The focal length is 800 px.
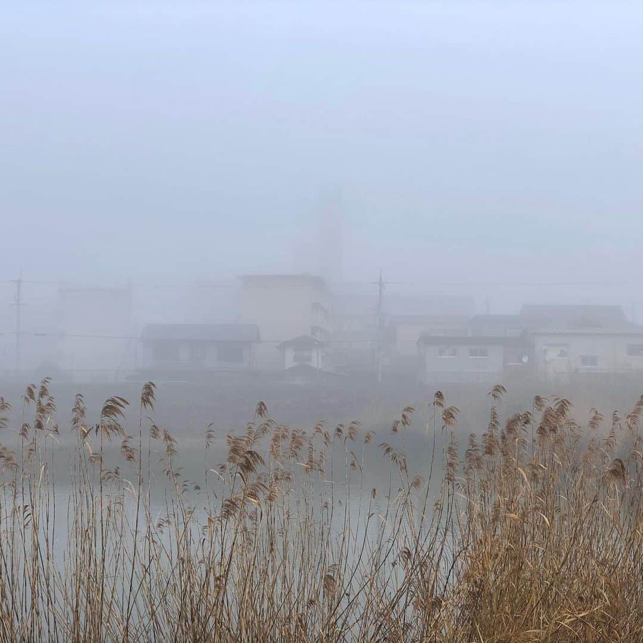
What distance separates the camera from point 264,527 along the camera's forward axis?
23.8ft

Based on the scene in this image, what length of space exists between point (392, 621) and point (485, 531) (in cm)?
76

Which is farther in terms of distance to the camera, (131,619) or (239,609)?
(131,619)

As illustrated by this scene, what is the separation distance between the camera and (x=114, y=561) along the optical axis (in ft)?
24.7

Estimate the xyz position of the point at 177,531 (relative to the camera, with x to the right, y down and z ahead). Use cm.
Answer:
(-80, 117, 444)

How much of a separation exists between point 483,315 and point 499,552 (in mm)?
64170

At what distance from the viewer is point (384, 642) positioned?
14.8 feet

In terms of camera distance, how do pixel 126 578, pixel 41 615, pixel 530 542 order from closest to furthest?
pixel 530 542 → pixel 41 615 → pixel 126 578

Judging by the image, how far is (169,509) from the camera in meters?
11.9

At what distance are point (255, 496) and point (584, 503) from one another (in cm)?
217

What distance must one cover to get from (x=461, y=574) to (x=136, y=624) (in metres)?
2.46

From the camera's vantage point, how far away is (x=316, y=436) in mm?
30703

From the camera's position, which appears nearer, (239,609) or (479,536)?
(239,609)

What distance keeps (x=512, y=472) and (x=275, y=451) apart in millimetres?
1579

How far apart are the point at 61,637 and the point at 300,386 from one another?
4617 cm

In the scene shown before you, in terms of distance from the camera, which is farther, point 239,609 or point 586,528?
point 586,528

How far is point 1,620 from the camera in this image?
4254mm

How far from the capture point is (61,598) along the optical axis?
7.02 m

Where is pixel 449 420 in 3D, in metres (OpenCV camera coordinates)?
(0.88, 0.68, 5.49)

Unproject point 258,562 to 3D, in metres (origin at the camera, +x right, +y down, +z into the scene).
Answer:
(-0.40, 1.53, 5.05)

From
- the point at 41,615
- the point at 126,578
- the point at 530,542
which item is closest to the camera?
the point at 530,542

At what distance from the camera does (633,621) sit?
4.08 m

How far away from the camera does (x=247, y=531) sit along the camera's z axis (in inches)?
185
